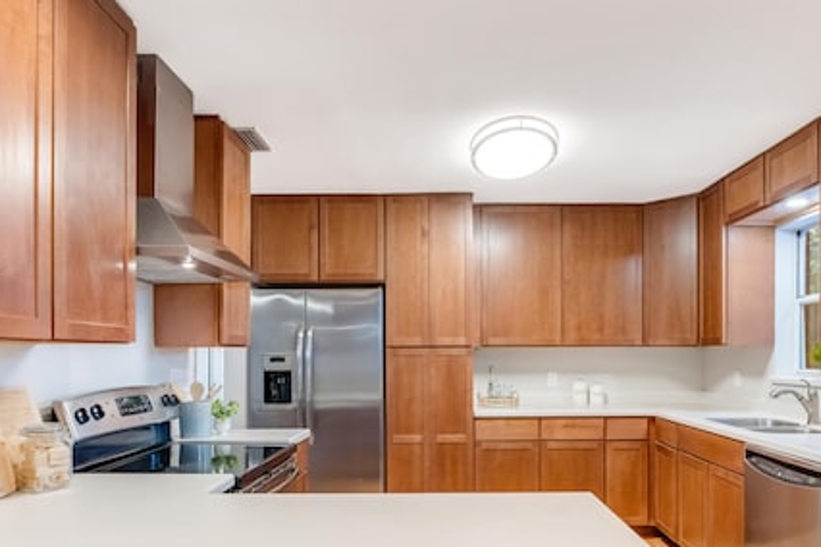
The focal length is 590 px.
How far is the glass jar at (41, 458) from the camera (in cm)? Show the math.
Edges: (44, 422), (44, 492)
Real size ≈ 19.2 cm
Apparent size = 492 - 422 = 70 px
Distance = focal length · real size / apparent size = 590 · 19.2 / 70 = 161.8 cm
